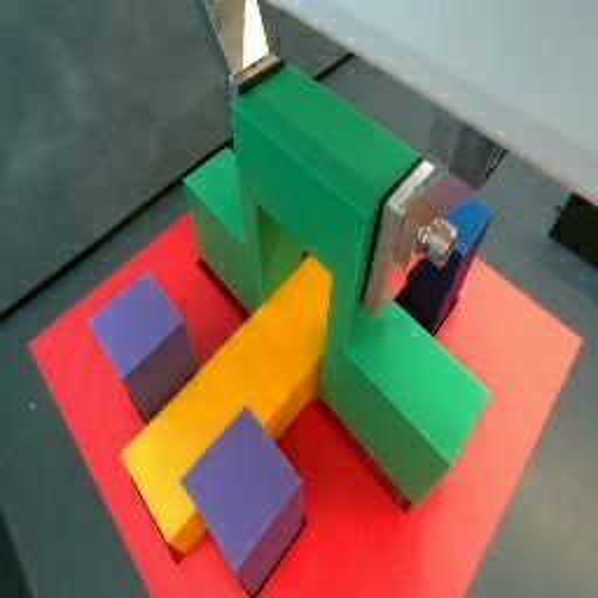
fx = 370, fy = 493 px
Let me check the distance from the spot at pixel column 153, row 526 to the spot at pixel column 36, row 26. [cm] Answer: They're about 30.1 cm apart.
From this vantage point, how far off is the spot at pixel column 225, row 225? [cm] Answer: Roughly 18.9 cm from the viewpoint.
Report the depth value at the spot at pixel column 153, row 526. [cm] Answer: The spot at pixel column 153, row 526 sits about 16.9 cm away.
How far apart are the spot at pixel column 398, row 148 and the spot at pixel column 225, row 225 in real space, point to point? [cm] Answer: Roughly 9.6 cm.
